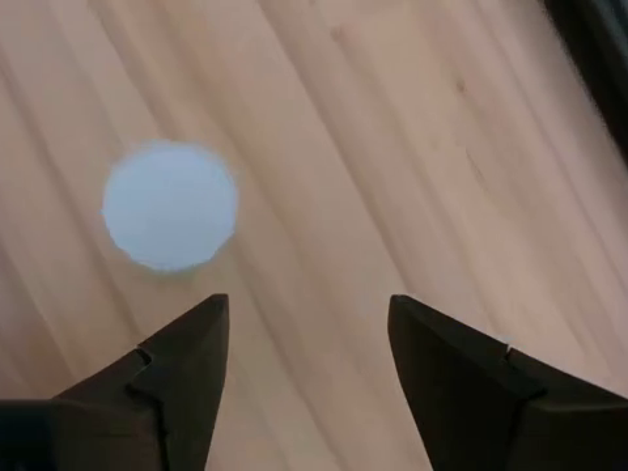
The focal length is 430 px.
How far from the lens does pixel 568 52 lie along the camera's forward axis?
21.4 centimetres

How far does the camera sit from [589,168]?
0.211 meters

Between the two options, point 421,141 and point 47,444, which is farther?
point 421,141

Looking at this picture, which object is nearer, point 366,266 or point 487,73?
point 366,266

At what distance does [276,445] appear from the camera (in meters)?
0.145

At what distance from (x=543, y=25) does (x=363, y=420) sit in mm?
199

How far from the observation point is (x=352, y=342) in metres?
0.160

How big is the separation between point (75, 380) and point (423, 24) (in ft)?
0.641

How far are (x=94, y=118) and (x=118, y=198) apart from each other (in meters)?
0.075

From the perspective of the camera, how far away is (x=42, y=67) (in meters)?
0.135

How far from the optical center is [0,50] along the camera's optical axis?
0.430 ft

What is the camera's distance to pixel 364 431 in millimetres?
157

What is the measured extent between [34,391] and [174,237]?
0.083 m

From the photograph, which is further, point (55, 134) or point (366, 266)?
point (366, 266)

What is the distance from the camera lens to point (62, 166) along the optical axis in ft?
0.437

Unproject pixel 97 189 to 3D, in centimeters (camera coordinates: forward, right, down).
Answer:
(13.6, -7.3, -1.6)

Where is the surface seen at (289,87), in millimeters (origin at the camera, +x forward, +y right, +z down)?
(165, -10, -58)
